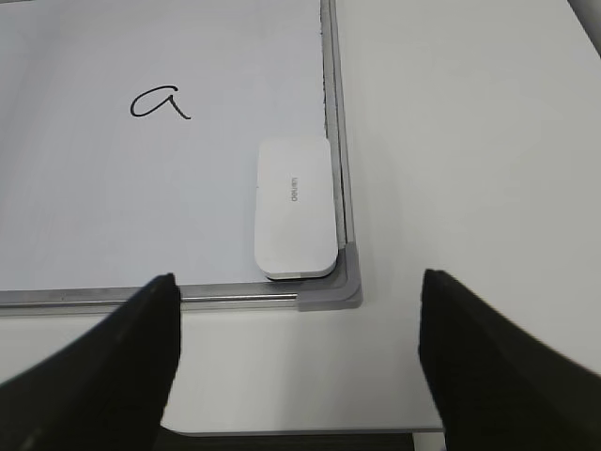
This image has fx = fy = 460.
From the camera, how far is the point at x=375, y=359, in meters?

Roughly 0.32 meters from the viewpoint.

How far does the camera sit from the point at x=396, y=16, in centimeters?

Approximately 53 centimeters.

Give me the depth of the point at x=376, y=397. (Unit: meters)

Depth: 0.30 meters.

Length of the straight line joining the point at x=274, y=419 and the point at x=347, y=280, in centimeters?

It comes to 10 centimeters.

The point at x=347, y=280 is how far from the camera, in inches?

That's 13 inches.

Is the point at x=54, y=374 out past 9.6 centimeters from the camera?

no

